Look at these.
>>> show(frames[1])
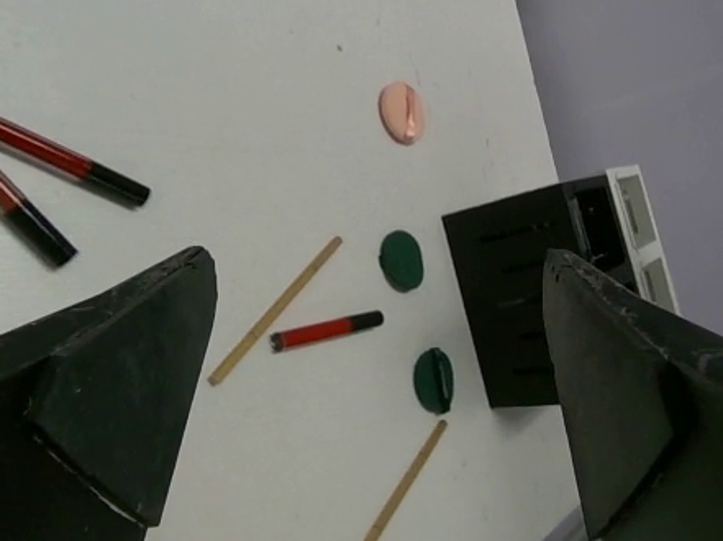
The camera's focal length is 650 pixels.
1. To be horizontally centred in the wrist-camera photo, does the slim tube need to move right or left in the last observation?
Right.
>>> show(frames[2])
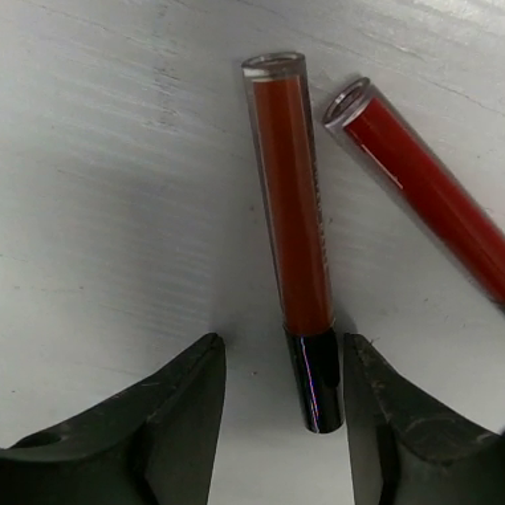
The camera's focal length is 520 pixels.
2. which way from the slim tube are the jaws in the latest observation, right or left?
Left.
